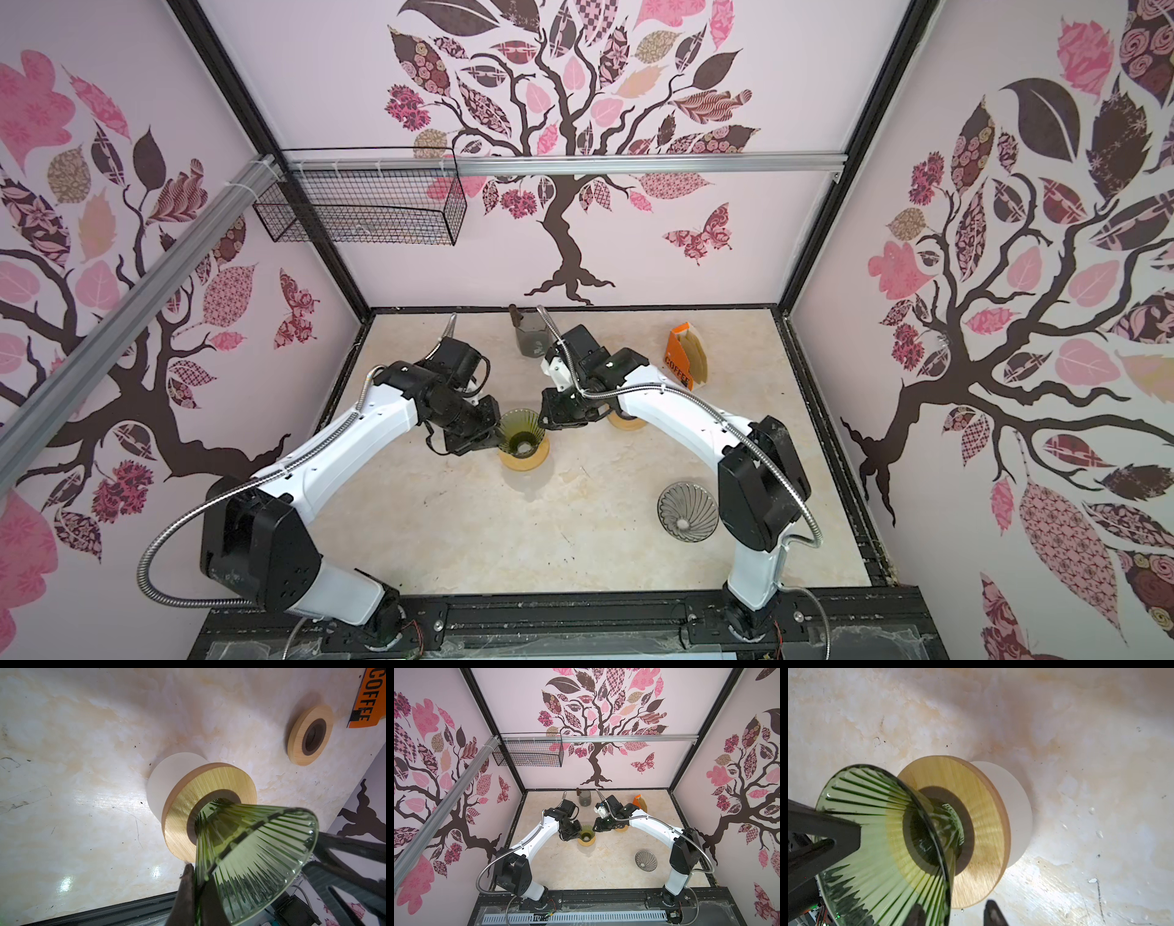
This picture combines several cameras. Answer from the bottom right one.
Q1. How far to the left or right of where the gripper is pointing is the green dripper at <875, 882>? Give it in centimeters. No need to be exact.
A1. left: 5 centimeters

Q2. Along the approach axis only, how far from the fingertips to the green dripper at <875, 882>? Give it in centimeters. No need to be exact.
A2. 5 centimeters

